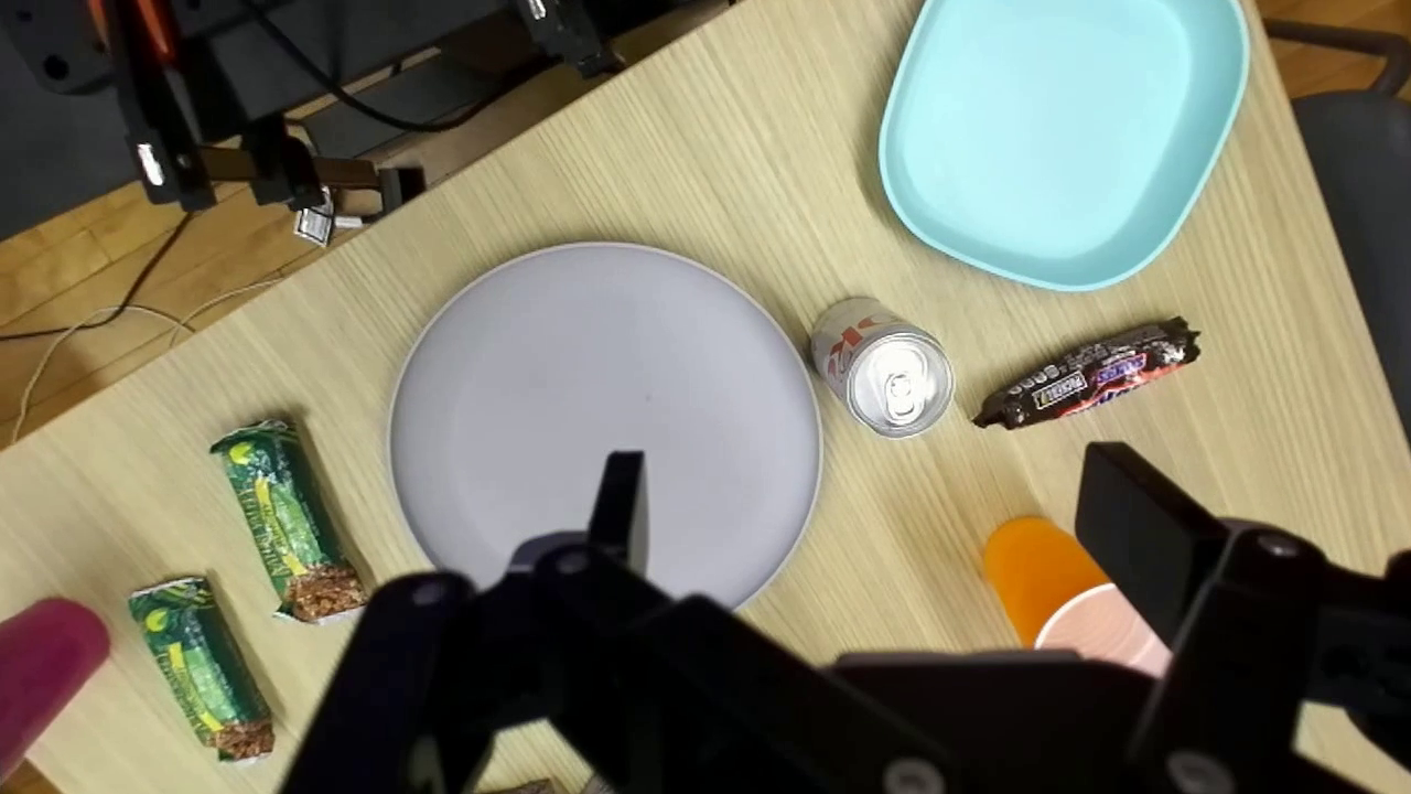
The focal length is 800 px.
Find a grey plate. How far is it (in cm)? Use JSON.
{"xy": [606, 386], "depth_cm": 49.4}
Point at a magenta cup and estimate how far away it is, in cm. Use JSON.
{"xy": [45, 668], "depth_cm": 47.1}
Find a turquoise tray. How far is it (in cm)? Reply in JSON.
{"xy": [1059, 142], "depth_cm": 46.9}
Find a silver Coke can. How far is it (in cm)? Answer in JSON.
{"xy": [882, 368], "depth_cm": 39.5}
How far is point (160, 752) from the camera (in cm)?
55.2
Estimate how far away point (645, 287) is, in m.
0.475
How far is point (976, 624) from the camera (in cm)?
55.6
